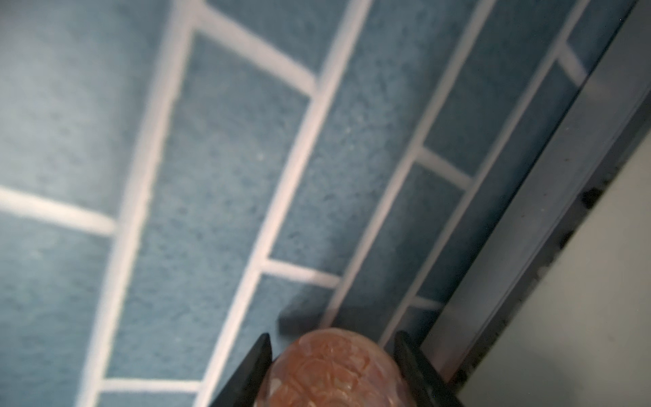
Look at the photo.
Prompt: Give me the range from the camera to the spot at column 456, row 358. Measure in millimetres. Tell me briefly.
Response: It's about 108 millimeters away.

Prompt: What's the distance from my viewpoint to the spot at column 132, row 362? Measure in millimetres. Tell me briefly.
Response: I'd estimate 89 millimeters.

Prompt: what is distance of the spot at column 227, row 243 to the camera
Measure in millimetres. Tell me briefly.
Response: 82 millimeters.

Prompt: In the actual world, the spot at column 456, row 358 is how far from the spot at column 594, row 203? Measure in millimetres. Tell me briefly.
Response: Approximately 80 millimeters.

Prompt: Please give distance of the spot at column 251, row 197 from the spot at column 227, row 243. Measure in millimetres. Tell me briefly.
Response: approx 19 millimeters

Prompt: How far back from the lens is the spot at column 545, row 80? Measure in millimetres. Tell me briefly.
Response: Around 94 millimeters.

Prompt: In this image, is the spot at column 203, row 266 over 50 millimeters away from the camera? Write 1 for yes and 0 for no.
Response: 1

